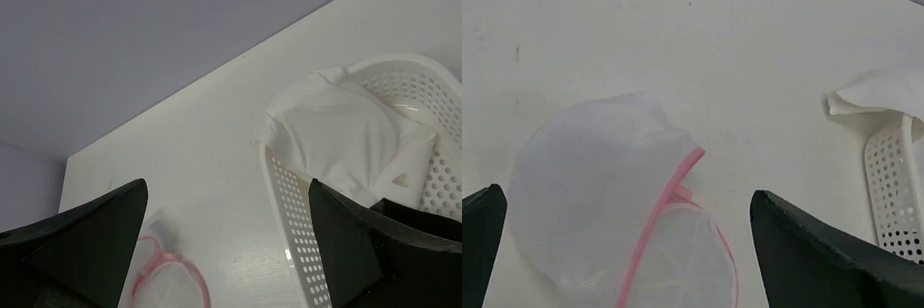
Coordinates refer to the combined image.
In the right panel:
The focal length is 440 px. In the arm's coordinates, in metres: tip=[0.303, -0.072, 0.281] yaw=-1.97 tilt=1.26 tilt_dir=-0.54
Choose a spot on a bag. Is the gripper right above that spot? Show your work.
Bag: pixel (626, 199)
Spot straight below the gripper: (515, 260)
Gap right in the picture ≈ 0.101 m
Gap up in the picture ≈ 0.065 m
Picture right, in the arm's axes = (cos(yaw), sin(yaw)) = (cos(-1.97), sin(-1.97)) = (-0.389, -0.921)
Picture up, in the arm's axes = (-sin(yaw), cos(yaw)) = (0.921, -0.389)
Move = gap right · picture right + gap up · picture up = 0.101 · (-0.389, -0.921) + 0.065 · (0.921, -0.389) = (0.021, -0.118) m
Goal = tip + move = (0.303, -0.072) + (0.021, -0.118) = (0.324, -0.190) m
Length of the move = √(0.021² + (-0.118)²) = 0.120 m
Lined up (within 0.02 m)? 0.120 ≥ 0.02, so no
